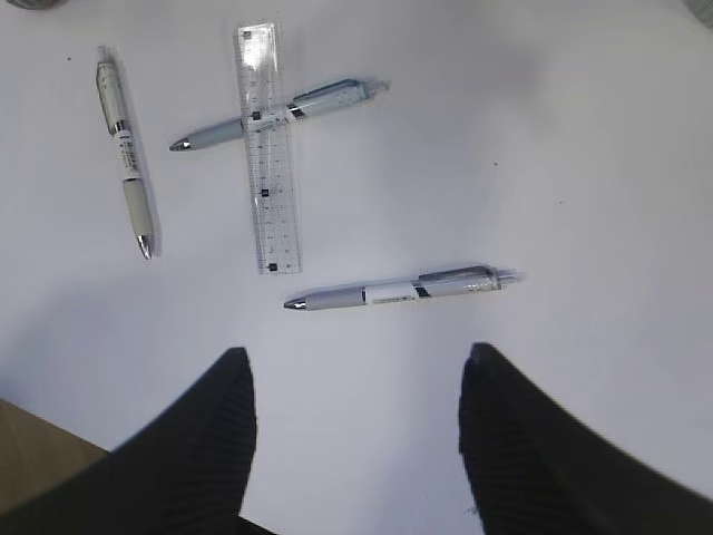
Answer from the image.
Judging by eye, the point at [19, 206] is 40.3 cm from the camera.
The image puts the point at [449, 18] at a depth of 34.3 cm.
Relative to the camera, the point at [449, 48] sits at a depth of 34.3 cm.
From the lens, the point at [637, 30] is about 32.3 cm away.
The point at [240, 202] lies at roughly 37.1 cm from the camera.
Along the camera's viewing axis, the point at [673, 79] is 32.0 cm out.
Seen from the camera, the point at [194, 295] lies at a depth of 37.9 cm.
